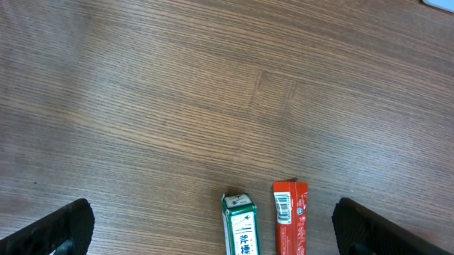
In the pointing direction, the distance still to close between the jaws and the red stick pack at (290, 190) is 0.123 m.
To line up with the red stick pack, the gripper must shift right.
To center on the green box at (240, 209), the arm must translate right.
